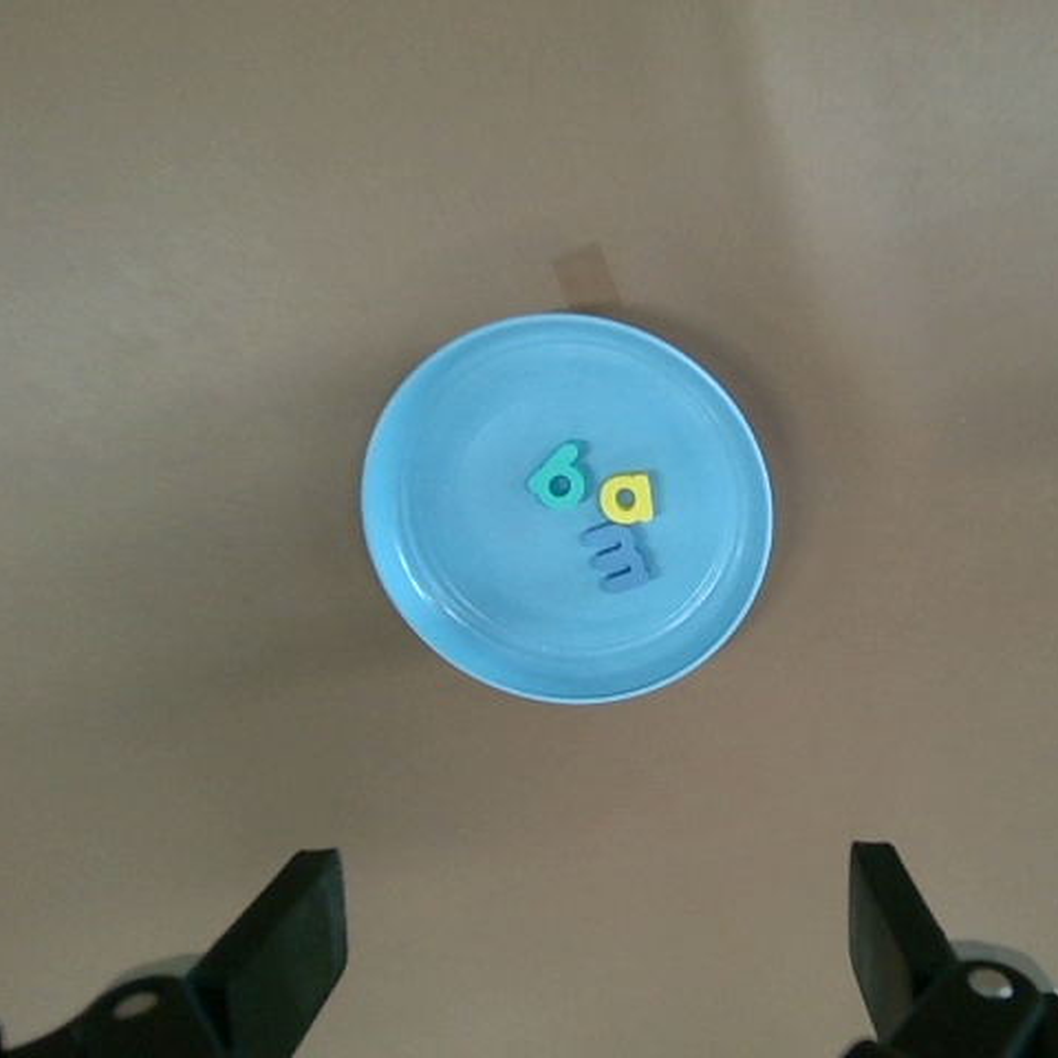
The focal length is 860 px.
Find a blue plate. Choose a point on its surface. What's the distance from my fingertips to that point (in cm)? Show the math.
Where the fingertips would meet: at (601, 861), depth ≈ 16.4 cm
Blue plate: at (483, 563), depth ≈ 43.9 cm
Ahead = object depth - fingertip depth = 43.9 - 16.4 = 27.5 cm
Right of the fingertips ≈ -7.8 cm
Down from the fingertips ≈ -5.0 cm
Total distance = sqrt(ahead^2 + right^2 + down^2) = sqrt(27.5^2 + (-7.8)^2 + (-5.0)^2) = 29.0 cm
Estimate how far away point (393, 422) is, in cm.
39.9
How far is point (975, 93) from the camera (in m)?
0.361
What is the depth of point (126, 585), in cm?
46.0
